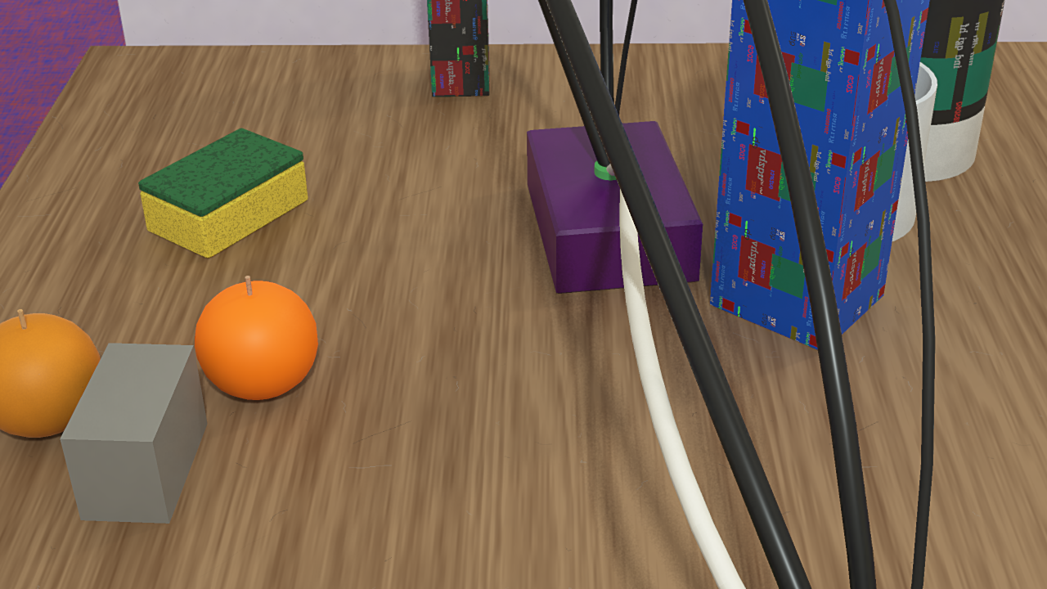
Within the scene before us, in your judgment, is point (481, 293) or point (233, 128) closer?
point (481, 293)

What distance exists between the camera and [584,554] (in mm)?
642

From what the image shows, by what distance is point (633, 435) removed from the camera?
27.90 inches

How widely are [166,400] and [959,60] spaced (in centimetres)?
50.7

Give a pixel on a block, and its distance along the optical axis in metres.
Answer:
[135,433], 0.639 metres

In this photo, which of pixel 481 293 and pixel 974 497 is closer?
pixel 974 497

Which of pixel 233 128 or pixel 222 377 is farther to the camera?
pixel 233 128

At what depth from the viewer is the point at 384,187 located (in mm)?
912

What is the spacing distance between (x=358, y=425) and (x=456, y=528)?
90 millimetres

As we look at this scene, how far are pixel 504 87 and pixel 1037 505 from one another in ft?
1.655

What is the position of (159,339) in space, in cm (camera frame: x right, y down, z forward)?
(-19.7, 2.5, 78.0)

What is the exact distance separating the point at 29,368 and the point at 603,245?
30.6 centimetres

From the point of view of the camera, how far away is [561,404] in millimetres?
729

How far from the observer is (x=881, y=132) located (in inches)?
28.23

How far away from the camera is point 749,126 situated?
725mm

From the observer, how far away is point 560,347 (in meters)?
0.770

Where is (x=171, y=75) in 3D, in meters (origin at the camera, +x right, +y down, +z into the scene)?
(-0.256, -0.159, 1.049)

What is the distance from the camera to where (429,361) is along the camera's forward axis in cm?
76.1
